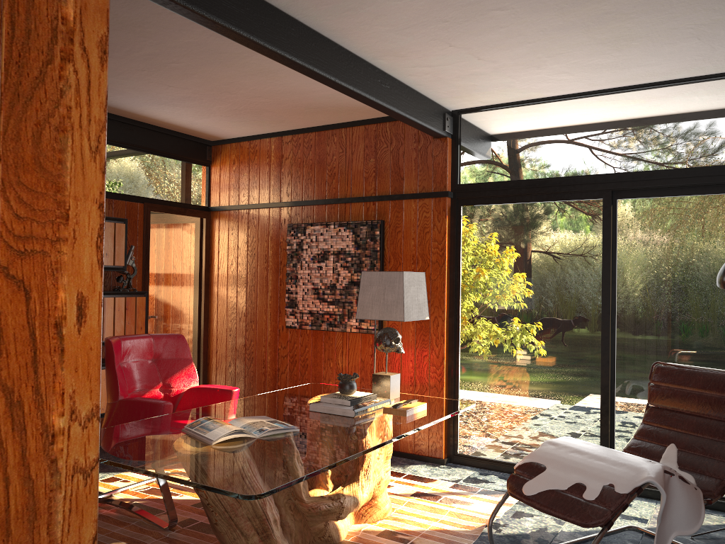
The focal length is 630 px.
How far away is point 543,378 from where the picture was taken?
4.24 metres

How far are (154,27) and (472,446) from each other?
11.0ft

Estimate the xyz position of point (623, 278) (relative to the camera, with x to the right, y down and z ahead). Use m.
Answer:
(1.68, 0.04, 4.03)

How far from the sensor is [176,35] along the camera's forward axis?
10.8ft

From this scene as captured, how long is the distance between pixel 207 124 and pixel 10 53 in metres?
4.55

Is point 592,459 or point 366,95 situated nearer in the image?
point 592,459

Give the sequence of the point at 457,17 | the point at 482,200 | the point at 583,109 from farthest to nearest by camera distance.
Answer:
the point at 482,200, the point at 583,109, the point at 457,17

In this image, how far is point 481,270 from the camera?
4491 mm

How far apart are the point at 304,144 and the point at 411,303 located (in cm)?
226

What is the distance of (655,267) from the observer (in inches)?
155

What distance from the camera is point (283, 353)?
17.4 ft

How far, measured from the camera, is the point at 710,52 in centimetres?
340

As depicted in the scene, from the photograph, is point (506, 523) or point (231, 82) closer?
point (506, 523)

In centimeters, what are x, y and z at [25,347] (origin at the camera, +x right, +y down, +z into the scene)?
(-43, 10, 81)

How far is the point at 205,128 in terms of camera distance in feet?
17.4

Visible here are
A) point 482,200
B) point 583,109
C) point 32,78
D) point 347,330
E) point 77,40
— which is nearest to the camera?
point 32,78

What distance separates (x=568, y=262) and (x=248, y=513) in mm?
2656

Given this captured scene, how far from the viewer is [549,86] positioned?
4015 mm

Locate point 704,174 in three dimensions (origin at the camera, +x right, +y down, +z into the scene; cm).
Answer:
(204, -58, 375)

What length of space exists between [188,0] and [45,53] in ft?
5.97

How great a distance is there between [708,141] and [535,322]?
153cm

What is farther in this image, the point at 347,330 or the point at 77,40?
the point at 347,330

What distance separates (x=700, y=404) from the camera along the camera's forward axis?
10.6ft
